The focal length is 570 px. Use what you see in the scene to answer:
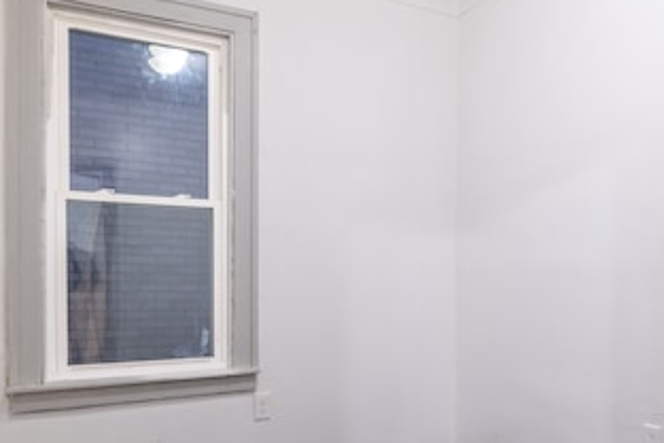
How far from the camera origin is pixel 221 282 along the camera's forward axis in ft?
8.77

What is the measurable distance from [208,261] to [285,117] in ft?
2.50

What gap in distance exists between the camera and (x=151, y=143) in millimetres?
2640

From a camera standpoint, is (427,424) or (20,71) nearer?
(20,71)

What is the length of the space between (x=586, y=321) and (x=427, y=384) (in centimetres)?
101

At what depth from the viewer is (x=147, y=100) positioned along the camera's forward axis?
266 cm

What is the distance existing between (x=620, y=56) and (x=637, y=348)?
1136mm

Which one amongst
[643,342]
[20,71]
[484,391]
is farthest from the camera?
[484,391]

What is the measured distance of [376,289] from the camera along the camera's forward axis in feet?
9.52

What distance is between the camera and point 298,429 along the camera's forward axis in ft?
8.77

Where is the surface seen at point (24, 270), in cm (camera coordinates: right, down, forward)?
(-116, 20, 232)

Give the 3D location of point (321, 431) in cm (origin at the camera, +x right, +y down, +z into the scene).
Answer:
(-4, 103, 271)

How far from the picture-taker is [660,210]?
200 centimetres

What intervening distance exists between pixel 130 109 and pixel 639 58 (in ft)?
6.79

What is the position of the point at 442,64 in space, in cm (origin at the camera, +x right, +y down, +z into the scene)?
(62, -84, 321)

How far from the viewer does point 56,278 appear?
243 cm

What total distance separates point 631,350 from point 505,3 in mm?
1785

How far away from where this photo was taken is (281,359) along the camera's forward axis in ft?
8.77

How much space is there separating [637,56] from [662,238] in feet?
2.31

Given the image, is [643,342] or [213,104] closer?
[643,342]

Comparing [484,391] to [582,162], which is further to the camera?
[484,391]

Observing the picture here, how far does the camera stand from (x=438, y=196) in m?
3.12

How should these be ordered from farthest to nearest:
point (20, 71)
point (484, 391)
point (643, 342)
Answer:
point (484, 391) > point (20, 71) > point (643, 342)
